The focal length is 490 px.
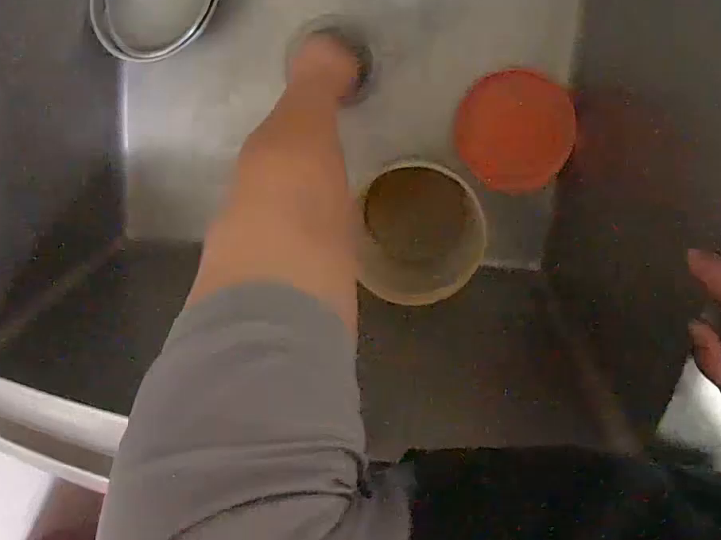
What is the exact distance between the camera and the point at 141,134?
1.919 feet

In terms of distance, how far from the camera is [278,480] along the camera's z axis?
0.165 metres

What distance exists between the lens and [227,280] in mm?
256

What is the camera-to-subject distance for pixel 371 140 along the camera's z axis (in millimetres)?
562

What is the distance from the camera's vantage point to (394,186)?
1.684 ft

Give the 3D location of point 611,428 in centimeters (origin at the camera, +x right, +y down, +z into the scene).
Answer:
(19.8, 13.3, 34.3)

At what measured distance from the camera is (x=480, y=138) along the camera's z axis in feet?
1.734

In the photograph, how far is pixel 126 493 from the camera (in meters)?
0.159

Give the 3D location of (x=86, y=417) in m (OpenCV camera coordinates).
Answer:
(-0.213, 0.114, 0.320)

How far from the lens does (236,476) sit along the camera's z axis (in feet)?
0.532

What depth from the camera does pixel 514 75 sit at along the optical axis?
0.497 m
